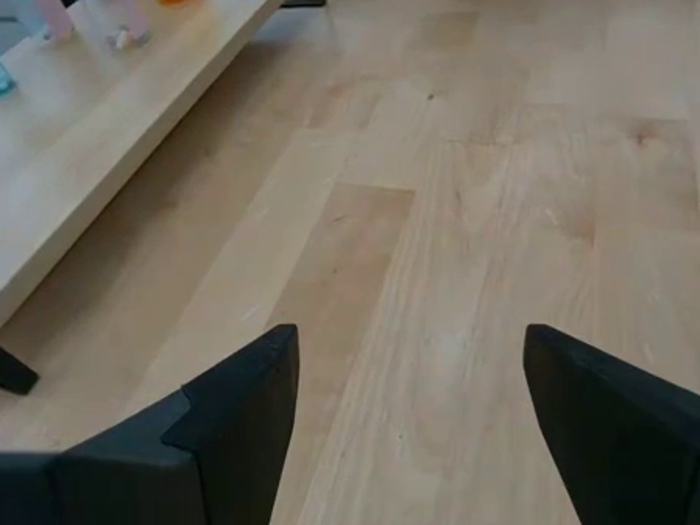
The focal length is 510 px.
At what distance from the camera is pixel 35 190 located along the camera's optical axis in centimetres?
26.6

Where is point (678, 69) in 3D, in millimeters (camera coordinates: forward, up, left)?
(313, 123, -209)

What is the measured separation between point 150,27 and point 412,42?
19.8cm

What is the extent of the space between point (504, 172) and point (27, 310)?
0.884 feet

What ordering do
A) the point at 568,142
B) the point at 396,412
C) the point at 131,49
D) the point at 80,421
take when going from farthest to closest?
the point at 131,49, the point at 568,142, the point at 80,421, the point at 396,412

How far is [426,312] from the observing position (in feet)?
0.746

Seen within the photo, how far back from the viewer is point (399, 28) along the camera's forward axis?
409mm

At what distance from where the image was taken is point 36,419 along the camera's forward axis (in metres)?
0.227

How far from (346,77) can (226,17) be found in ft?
0.318

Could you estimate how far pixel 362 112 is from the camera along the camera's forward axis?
0.340m

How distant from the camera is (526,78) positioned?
1.096 feet

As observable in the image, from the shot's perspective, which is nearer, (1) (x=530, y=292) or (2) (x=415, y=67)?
(1) (x=530, y=292)

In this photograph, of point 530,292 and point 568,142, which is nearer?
point 530,292

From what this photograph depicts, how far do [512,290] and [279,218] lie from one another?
0.132 m

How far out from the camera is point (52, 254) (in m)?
0.240

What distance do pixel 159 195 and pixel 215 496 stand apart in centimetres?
28.2

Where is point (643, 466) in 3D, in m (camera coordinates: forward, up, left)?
(0.066, -0.027, -0.039)

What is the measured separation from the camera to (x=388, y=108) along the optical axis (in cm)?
33.8

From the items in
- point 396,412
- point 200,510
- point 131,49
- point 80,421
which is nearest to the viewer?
point 200,510

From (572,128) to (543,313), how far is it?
135 mm

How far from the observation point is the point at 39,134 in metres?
0.304

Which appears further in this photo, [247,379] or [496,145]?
[496,145]

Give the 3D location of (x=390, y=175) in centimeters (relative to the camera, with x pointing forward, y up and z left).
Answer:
(29.3, 5.1, -2.4)
